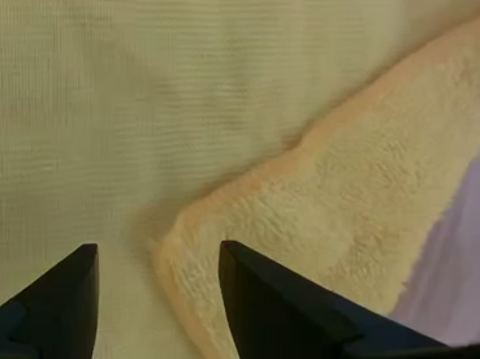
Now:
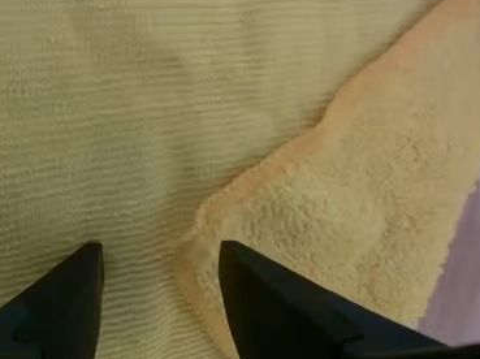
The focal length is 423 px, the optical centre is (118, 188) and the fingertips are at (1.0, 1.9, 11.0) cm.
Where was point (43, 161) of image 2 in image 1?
[47, 166]
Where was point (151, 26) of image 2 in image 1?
[148, 58]
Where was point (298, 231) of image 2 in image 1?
[268, 241]
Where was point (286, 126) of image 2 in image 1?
[265, 149]
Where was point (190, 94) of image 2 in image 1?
[179, 116]
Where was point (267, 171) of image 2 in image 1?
[243, 186]
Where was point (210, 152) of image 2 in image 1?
[192, 167]
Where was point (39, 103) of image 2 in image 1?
[48, 117]
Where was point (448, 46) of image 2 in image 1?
[424, 86]
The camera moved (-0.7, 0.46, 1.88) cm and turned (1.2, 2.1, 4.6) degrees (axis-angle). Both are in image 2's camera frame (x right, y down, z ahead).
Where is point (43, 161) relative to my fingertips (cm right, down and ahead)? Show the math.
Match in image 1: (47, 166)
Lens distortion: small
Corrected for the turn = (47, 166) rotated by (-1.2, -2.1, -4.6) degrees = (30, 181)
Disparity in y = 181 − 161 = 20 px
Pixels from centre = 181 − 188 = -7 px
Depth = (focal length × move down − pixels from centre × move ahead) ÷ disparity = (423 × 0.46 − (-7) × 1.88) ÷ 20 = (194.58 − (-13.16)) ÷ 20 = 207.74 ÷ 20 = 10.4 cm
Right of the camera = (x − centre x) × depth ÷ focal length = (43 − 118) × 10.4 ÷ 423 = -1.8 cm
Down from the camera = (y − centre y) × depth ÷ focal length = (161 − 188) × 10.4 ÷ 423 = -0.7 cm
From the fingertips = (right, down, depth) − fingertips = (-1.8, -0.7, 10.4) − (1.0, 1.9, 11.0) = (-2.8, -2.6, -0.6) cm
If I closed now, would that point be between the fingertips? no
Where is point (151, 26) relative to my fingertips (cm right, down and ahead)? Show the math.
Match in image 1: (148, 58)
Lens distortion: small
Corrected for the turn = (148, 58) rotated by (-1.2, -2.1, -4.6) degrees = (122, 66)
Disparity in y = 66 − 26 = 40 px
Pixels from centre = 66 − 188 = -122 px
Depth = (focal length × move down − pixels from centre × move ahead) ÷ disparity = (423 × 0.46 − (-122) × 1.88) ÷ 40 = (194.58 − (-229.36)) ÷ 40 = 423.94 ÷ 40 = 10.6 cm
Right of the camera = (x − centre x) × depth ÷ focal length = (151 − 118) × 10.6 ÷ 423 = 0.8 cm
Down from the camera = (y − centre y) × depth ÷ focal length = (26 − 188) × 10.6 ÷ 423 = -4.1 cm
From the fingertips = (right, down, depth) − fingertips = (0.8, -4.1, 10.6) − (1.0, 1.9, 11.0) = (-0.2, -6.0, -0.4) cm
If I closed now, would that point be between the fingertips? no
